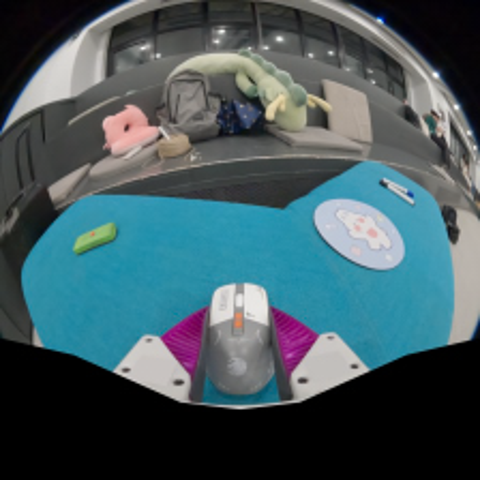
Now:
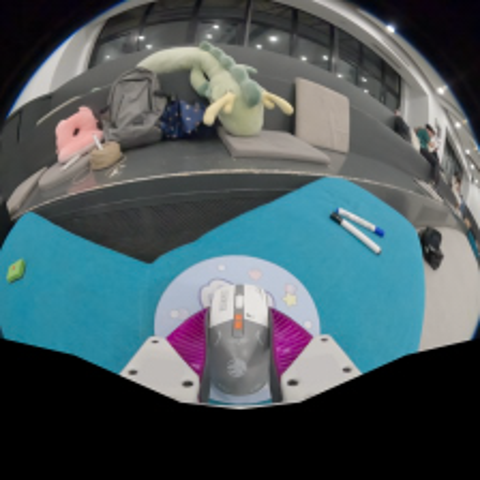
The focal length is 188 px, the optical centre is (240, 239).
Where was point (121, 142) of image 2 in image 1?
[187, 134]
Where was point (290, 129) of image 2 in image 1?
[324, 125]
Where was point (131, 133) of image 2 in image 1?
[195, 127]
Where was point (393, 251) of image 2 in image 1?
[421, 206]
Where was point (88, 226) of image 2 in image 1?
hidden
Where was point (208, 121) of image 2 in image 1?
[270, 117]
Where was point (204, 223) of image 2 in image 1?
[279, 200]
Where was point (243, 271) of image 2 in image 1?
[349, 206]
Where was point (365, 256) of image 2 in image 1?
[406, 205]
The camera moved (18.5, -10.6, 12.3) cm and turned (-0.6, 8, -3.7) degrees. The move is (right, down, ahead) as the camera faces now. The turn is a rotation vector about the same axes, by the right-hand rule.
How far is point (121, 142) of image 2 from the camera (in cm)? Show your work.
In image 1: (187, 134)
Lens distortion: too large to triangulate
Depth ≈ 62.8 cm
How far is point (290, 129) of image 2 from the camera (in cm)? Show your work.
In image 1: (324, 125)
Lens distortion: too large to triangulate
Depth ≈ 103.6 cm
